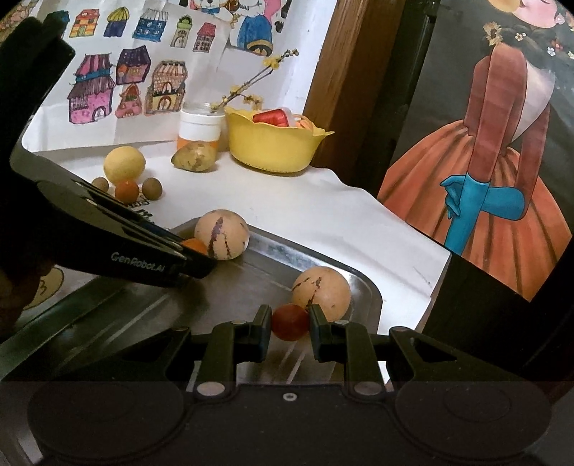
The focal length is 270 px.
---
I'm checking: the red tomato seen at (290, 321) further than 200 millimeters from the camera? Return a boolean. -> false
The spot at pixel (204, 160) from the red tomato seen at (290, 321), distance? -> roughly 336 millimeters
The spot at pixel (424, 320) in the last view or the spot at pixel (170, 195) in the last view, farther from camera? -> the spot at pixel (170, 195) in the last view
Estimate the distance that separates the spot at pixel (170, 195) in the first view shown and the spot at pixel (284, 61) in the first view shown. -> roughly 447 millimeters
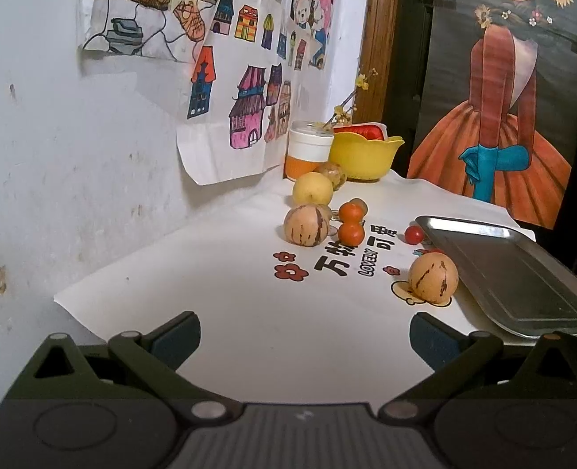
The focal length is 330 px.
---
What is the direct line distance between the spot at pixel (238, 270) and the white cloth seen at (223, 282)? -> roughly 26 millimeters
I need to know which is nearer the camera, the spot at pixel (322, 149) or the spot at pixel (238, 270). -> the spot at pixel (238, 270)
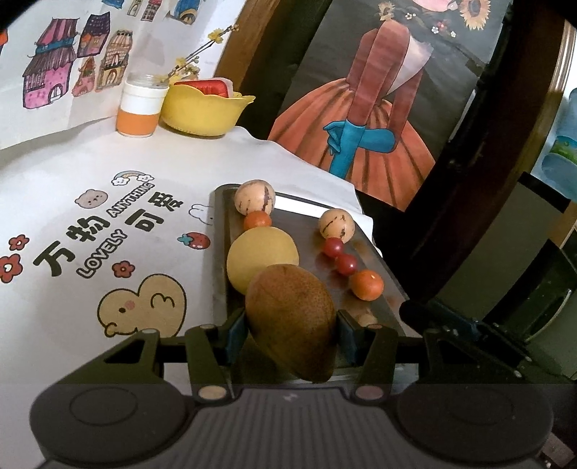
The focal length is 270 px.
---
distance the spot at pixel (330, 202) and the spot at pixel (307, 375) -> roughly 354 millimeters
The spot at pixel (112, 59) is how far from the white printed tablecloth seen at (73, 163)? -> roughly 176 millimeters
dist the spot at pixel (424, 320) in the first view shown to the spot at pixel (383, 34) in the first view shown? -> roughly 684 millimeters
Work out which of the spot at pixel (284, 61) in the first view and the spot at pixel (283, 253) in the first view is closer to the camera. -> the spot at pixel (283, 253) in the first view
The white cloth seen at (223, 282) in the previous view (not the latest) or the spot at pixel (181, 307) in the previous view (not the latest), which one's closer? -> the spot at pixel (181, 307) in the previous view (not the latest)
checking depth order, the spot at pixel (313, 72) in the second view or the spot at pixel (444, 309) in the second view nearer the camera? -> the spot at pixel (444, 309) in the second view
